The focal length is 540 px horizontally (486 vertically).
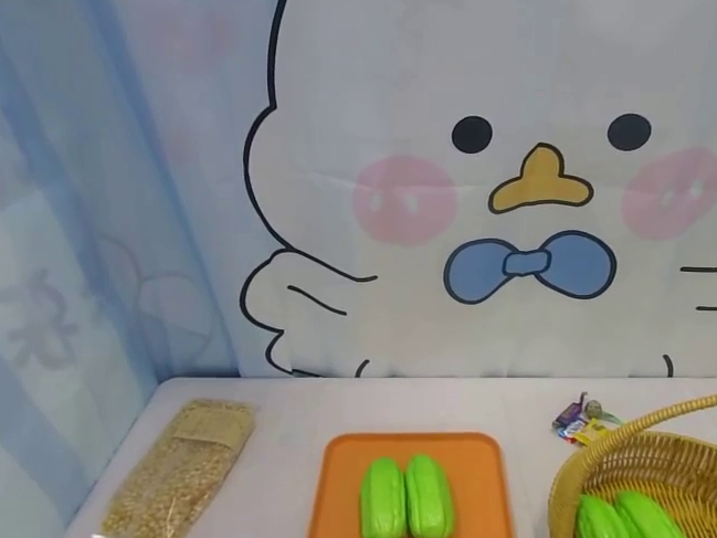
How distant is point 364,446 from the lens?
2.135ft

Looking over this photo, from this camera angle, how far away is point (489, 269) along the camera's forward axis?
2.165 ft

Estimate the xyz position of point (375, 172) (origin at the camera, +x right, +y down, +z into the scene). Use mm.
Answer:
(20, -113, 587)

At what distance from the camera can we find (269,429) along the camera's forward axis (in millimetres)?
679

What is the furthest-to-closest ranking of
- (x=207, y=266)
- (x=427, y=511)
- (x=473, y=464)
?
1. (x=207, y=266)
2. (x=473, y=464)
3. (x=427, y=511)

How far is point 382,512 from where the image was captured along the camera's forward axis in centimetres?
53.0

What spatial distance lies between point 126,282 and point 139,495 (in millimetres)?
291

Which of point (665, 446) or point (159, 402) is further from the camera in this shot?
point (159, 402)

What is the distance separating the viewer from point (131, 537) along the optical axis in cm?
56.5

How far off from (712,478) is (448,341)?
1.189 ft

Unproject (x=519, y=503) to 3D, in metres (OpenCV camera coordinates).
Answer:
(0.179, 0.289, 0.557)

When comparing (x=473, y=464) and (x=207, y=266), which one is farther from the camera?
(x=207, y=266)

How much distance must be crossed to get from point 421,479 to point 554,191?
0.387 meters

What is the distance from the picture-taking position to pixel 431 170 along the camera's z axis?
580 millimetres

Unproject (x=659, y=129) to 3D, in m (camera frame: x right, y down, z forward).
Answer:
(0.313, -0.161, 0.540)

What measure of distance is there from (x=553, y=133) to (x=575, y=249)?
16.2 centimetres

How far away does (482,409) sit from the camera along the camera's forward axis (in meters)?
0.709

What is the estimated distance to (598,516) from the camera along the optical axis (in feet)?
1.597

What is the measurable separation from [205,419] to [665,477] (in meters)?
0.559

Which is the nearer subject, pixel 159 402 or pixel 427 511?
pixel 427 511

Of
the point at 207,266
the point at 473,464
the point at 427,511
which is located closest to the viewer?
the point at 427,511

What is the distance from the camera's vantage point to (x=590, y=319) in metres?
0.686

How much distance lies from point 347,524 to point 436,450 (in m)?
0.149
